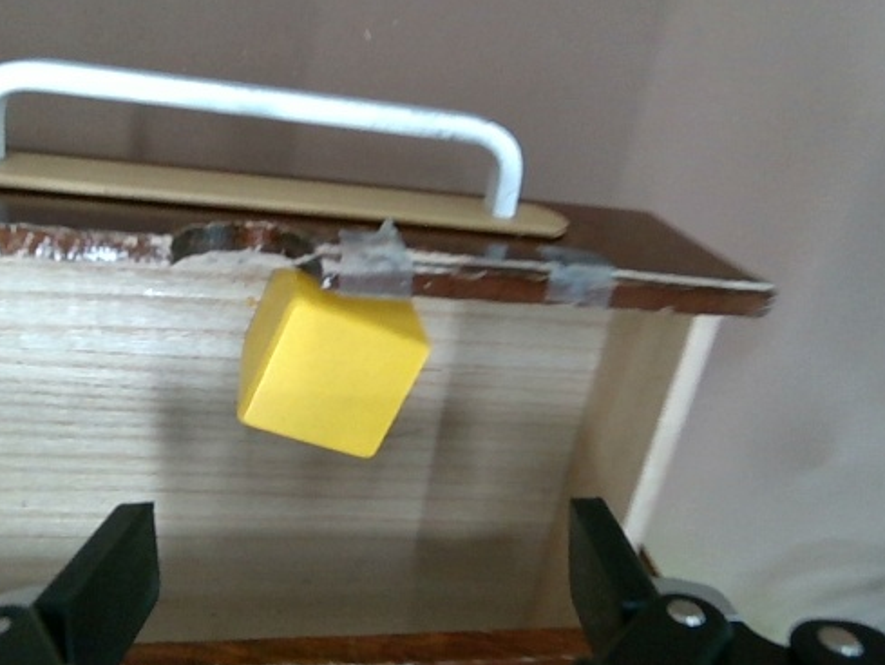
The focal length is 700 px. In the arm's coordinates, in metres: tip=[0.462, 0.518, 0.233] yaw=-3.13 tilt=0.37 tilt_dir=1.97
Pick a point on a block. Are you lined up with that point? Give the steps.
Block: pixel (330, 363)
Spot straight below the gripper: (345, 372)
Offset right in the image ≈ -0.004 m
Offset up in the image ≈ 0.004 m
Image right, in the arm's axes = (cos(yaw), sin(yaw)) = (cos(-3.13), sin(-3.13)) = (-1.000, -0.012)
Image up, in the arm's axes = (-sin(yaw), cos(yaw)) = (0.012, -1.000)
Move = offset right * image right + offset up * image up = -0.004 * (-1.000, -0.012) + 0.004 * (0.012, -1.000) = (0.004, -0.004) m
Goal = tip + move = (0.462, 0.518) + (0.004, -0.004) = (0.466, 0.514) m
Distance to move = sqrt(0.004^2 + (-0.004)^2) = 0.006 m
Lined up (within 0.02 m)? 0.006 < 0.02, so yes
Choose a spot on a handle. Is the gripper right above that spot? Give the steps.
Handle: pixel (17, 77)
Spot straight below the gripper: (345, 372)
Offset right in the image ≈ -0.082 m
Offset up in the image ≈ 0.088 m
Image right, in the arm's axes = (cos(yaw), sin(yaw)) = (cos(-3.13), sin(-3.13)) = (-1.000, -0.012)
Image up, in the arm's axes = (-sin(yaw), cos(yaw)) = (0.012, -1.000)
Move = offset right * image right + offset up * image up = -0.082 * (-1.000, -0.012) + 0.088 * (0.012, -1.000) = (0.083, -0.087) m
Goal = tip + move = (0.462, 0.518) + (0.083, -0.087) = (0.545, 0.431) m
Distance to move = sqrt(0.083^2 + (-0.087)^2) = 0.120 m
Lined up (within 0.02 m)? 0.120 >= 0.02, so no
